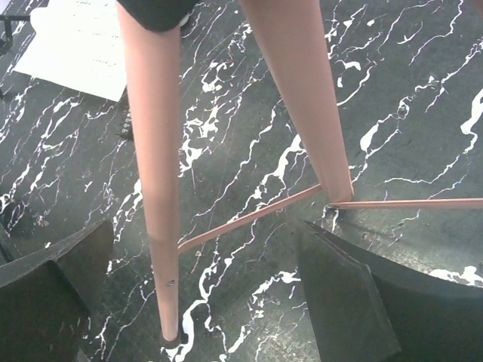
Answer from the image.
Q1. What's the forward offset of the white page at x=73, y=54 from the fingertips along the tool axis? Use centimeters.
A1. Approximately 35.4 cm.

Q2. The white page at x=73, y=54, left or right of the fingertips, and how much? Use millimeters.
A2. Around 180 mm left.

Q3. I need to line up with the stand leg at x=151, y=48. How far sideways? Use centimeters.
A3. Best guess: 1.0 cm left.

